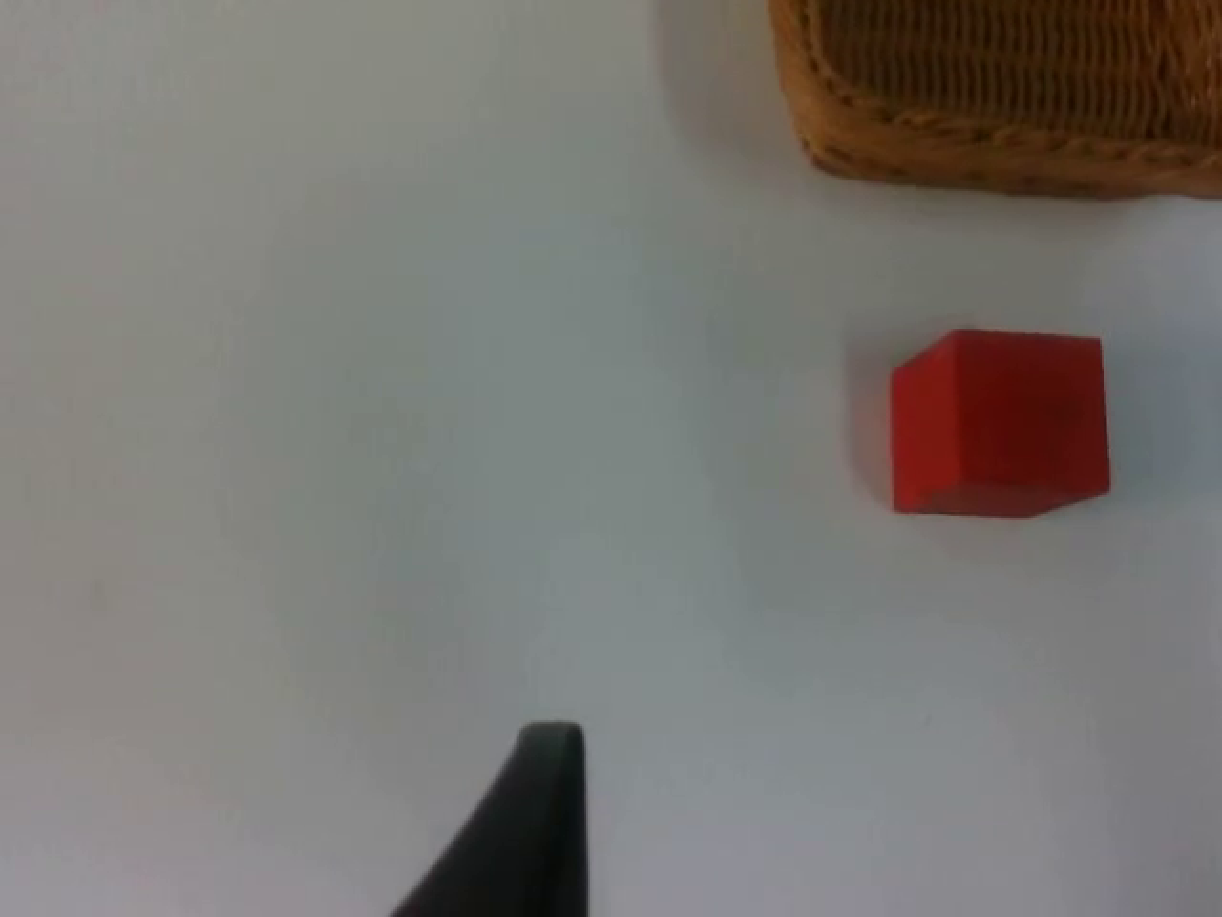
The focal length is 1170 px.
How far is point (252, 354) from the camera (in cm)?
36.1
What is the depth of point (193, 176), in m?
0.369
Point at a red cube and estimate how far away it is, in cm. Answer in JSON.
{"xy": [997, 423], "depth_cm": 34.8}
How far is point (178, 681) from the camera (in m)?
0.336
